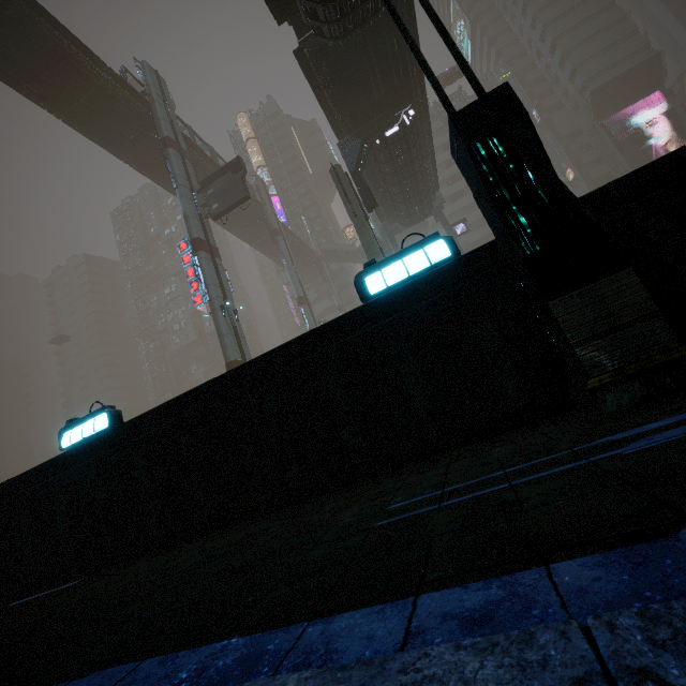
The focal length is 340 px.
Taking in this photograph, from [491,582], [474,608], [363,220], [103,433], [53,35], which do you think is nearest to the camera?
[474,608]

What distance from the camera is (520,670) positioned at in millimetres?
678

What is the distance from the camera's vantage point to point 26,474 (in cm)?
612

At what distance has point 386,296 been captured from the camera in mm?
4281

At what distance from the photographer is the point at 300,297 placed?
123ft

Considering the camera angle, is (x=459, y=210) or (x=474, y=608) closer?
(x=474, y=608)

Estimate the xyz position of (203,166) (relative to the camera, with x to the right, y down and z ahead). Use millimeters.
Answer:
(-13623, -17173, 33406)

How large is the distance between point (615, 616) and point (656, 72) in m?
75.3

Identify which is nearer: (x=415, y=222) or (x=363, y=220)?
(x=363, y=220)

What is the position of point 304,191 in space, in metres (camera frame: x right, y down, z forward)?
(-7.54, -30.04, 67.94)

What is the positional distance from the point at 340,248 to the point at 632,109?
54414 millimetres

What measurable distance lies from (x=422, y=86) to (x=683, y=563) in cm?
2565

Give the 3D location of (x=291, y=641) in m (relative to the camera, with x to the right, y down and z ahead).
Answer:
(-0.18, 1.01, 1.16)

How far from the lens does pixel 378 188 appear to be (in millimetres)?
26703

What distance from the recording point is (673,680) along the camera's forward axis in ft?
1.81

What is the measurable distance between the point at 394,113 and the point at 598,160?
5183cm

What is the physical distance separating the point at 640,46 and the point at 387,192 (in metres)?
53.1

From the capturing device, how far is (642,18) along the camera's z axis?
68.8 meters

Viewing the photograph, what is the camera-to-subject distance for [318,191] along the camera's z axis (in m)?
75.2

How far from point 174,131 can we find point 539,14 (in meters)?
62.2

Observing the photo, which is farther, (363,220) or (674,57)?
(674,57)

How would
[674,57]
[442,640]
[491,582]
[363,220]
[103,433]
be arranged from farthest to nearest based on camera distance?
[674,57] → [363,220] → [103,433] → [491,582] → [442,640]

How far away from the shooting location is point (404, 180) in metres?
24.8
